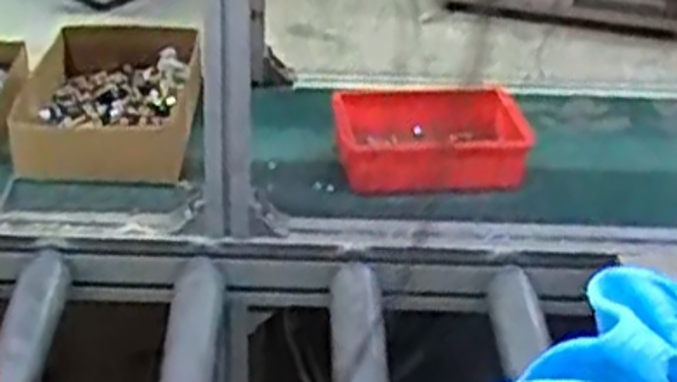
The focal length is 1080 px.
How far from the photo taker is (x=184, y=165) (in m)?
1.13

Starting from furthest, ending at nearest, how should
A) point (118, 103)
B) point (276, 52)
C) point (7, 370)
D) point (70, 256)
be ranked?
point (276, 52)
point (118, 103)
point (70, 256)
point (7, 370)

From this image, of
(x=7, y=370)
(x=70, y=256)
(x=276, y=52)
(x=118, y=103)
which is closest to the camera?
(x=7, y=370)

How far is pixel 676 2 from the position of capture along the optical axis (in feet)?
4.90

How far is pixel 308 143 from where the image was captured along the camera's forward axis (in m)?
1.16

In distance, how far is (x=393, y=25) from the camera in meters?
1.54

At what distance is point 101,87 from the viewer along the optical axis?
1.23 metres

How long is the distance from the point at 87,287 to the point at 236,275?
143 millimetres

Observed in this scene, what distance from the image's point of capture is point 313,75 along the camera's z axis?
1.34m

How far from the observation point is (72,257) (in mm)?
1013

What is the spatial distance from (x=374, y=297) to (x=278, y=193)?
0.519ft

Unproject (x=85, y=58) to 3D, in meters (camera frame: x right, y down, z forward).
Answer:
(-0.292, -0.153, 1.238)

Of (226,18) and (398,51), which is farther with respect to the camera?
(398,51)

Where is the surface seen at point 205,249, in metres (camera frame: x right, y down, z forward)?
(-0.128, 0.056, 1.040)

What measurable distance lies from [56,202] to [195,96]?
0.22 metres

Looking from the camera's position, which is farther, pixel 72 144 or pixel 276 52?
pixel 276 52

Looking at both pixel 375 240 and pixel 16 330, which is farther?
pixel 375 240

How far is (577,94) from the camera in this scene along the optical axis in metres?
1.36

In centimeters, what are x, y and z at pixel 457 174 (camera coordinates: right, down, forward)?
(12.4, -1.7, 114.1)

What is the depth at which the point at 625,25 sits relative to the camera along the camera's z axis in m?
1.50

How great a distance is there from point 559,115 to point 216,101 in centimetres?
48.8

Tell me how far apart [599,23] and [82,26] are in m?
0.71

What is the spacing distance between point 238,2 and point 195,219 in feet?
0.71
